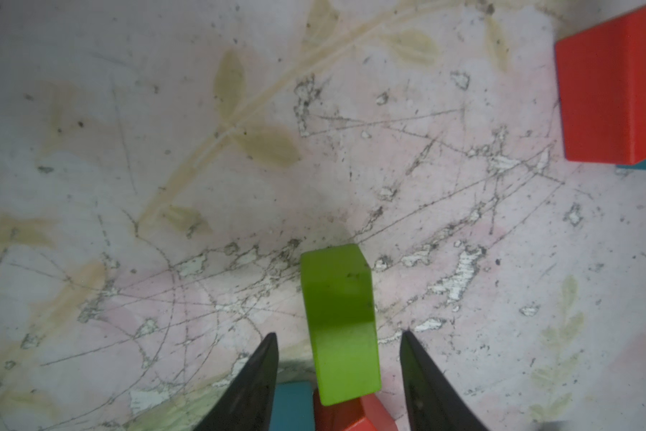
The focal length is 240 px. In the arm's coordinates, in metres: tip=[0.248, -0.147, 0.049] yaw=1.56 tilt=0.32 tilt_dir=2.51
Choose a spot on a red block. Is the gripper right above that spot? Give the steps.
Red block: at (621, 63)
Going straight down, the gripper lands at: (336, 331)
Gap right in the image ~ 0.121 m
Gap up in the image ~ 0.104 m
Image right, in the arm's axes = (cos(yaw), sin(yaw)) = (cos(1.56), sin(1.56)) = (0.011, 1.000)
Image up, in the arm's axes = (-sin(yaw), cos(yaw)) = (-1.000, 0.011)
Move = gap right * image right + gap up * image up = 0.121 * (0.011, 1.000) + 0.104 * (-1.000, 0.011) = (-0.103, 0.122) m
New position = tip + move = (0.248, -0.147) + (-0.103, 0.122) = (0.145, -0.025) m
Length of the move = sqrt((-0.103)**2 + 0.122**2) = 0.160 m
Lined up (within 0.02 m)? 0.160 >= 0.02, so no
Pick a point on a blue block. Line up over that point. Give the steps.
Blue block: at (293, 401)
Going straight down, the gripper lands at: (336, 331)
Gap right in the image ~ -0.020 m
Gap up in the image ~ -0.052 m
Image right, in the arm's axes = (cos(yaw), sin(yaw)) = (cos(1.56), sin(1.56)) = (0.011, 1.000)
Image up, in the arm's axes = (-sin(yaw), cos(yaw)) = (-1.000, 0.011)
Move = gap right * image right + gap up * image up = -0.020 * (0.011, 1.000) + (-0.052) * (-1.000, 0.011) = (0.052, -0.021) m
New position = tip + move = (0.248, -0.147) + (0.052, -0.021) = (0.300, -0.168) m
Length of the move = sqrt(0.052**2 + (-0.021)**2) = 0.056 m
Lined up to begin with (within 0.02 m)? 0.056 >= 0.02, so no
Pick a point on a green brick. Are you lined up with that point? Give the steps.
Green brick: at (336, 271)
Going straight down, the gripper lands at: (336, 331)
Gap right in the image ~ 0.001 m
Gap up in the image ~ 0.023 m
Image right, in the arm's axes = (cos(yaw), sin(yaw)) = (cos(1.56), sin(1.56)) = (0.011, 1.000)
Image up, in the arm's axes = (-sin(yaw), cos(yaw)) = (-1.000, 0.011)
Move = gap right * image right + gap up * image up = 0.001 * (0.011, 1.000) + 0.023 * (-1.000, 0.011) = (-0.023, 0.001) m
New position = tip + move = (0.248, -0.147) + (-0.023, 0.001) = (0.225, -0.146) m
Length of the move = sqrt((-0.023)**2 + 0.001**2) = 0.023 m
Lined up (within 0.02 m)? 0.023 >= 0.02, so no
